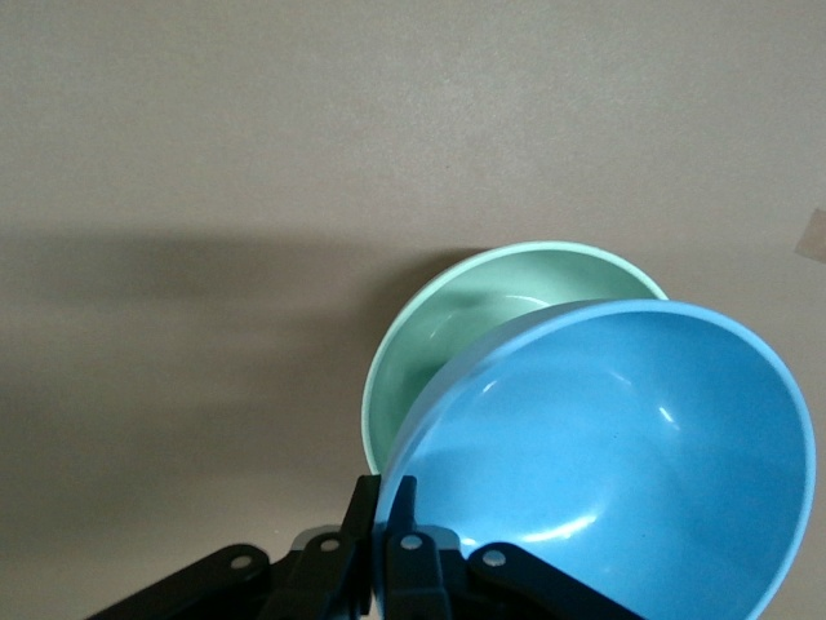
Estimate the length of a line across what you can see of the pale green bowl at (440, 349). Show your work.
Real size ≈ 10.2 cm
Opposite edges: (361, 402), (609, 252)
Size in the image = √((609 − 361)² + (402 − 252)²) = 290 px
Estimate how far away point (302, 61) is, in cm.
20.0
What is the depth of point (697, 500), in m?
0.155
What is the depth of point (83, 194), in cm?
20.2
